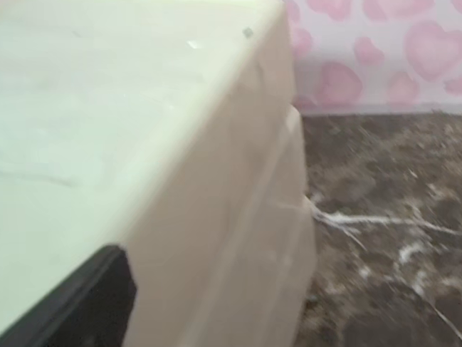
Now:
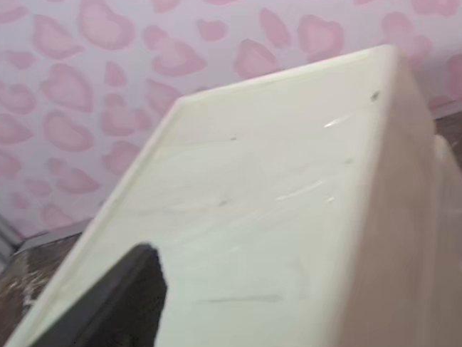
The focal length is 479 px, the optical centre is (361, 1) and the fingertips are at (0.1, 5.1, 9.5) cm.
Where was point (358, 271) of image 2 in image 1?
[175, 178]
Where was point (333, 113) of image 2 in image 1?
[198, 36]
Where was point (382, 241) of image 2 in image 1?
[210, 164]
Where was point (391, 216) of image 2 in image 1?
[226, 149]
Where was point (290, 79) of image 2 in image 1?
out of view
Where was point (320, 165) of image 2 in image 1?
[167, 76]
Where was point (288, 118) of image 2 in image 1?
[139, 29]
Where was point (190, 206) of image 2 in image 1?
[1, 80]
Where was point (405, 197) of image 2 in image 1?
[245, 141]
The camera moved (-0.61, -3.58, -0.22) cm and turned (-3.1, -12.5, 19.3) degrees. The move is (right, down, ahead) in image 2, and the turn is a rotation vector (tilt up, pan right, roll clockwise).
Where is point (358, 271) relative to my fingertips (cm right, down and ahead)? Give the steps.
Same point in image 1: (175, 178)
Lens distortion: small, but non-square pixels can throw off triangulation
Depth ~ 19.1 cm
Right of the camera ~ -0.1 cm
Down from the camera ~ 10.1 cm
From the fingertips = (right, down, depth) - fingertips = (-0.1, 10.1, 19.1) - (0.1, 5.1, 9.5) = (-0.2, 5.0, 9.6) cm
Would the fingertips close on that exact spot? no
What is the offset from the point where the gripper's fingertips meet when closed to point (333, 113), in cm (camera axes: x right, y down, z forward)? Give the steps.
Same point in image 1: (198, 36)
Lens distortion: small, but non-square pixels can throw off triangulation
Depth ~ 26.5 cm
Right of the camera ~ -1.6 cm
Down from the camera ~ 5.8 cm
From the fingertips = (right, down, depth) - fingertips = (-1.6, 5.8, 26.5) - (0.1, 5.1, 9.5) = (-1.7, 0.7, 17.0) cm
Would the fingertips close on that exact spot? no
